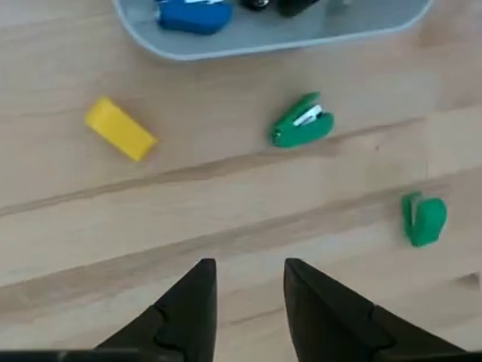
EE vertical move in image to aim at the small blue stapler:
up
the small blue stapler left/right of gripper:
left
